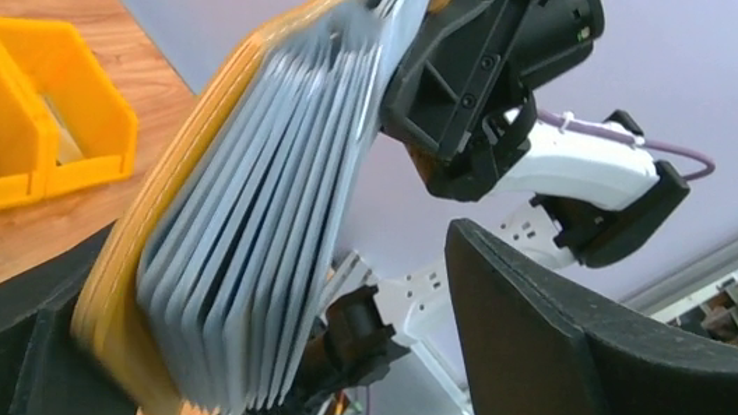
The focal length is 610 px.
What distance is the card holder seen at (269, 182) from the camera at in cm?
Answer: About 10.3 centimeters.
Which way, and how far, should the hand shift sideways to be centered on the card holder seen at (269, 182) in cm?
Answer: Left 0.6 centimeters.
